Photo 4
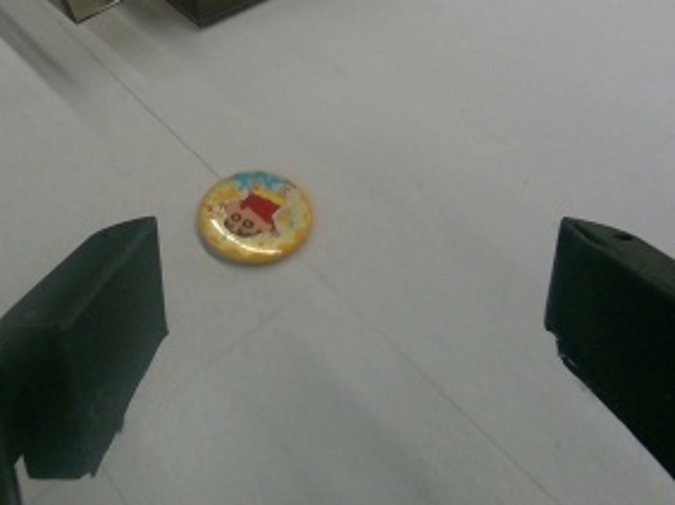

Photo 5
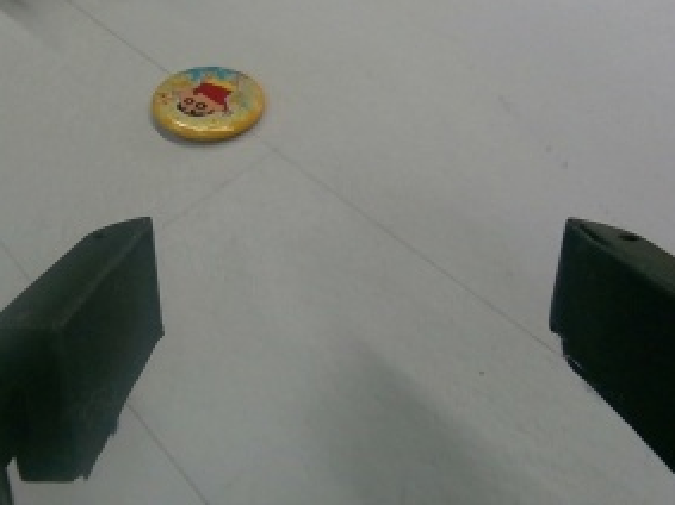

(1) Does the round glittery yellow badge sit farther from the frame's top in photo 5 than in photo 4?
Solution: No.
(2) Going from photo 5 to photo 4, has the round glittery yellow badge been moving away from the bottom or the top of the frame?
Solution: The top.
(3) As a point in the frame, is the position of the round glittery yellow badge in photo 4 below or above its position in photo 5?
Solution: Below.
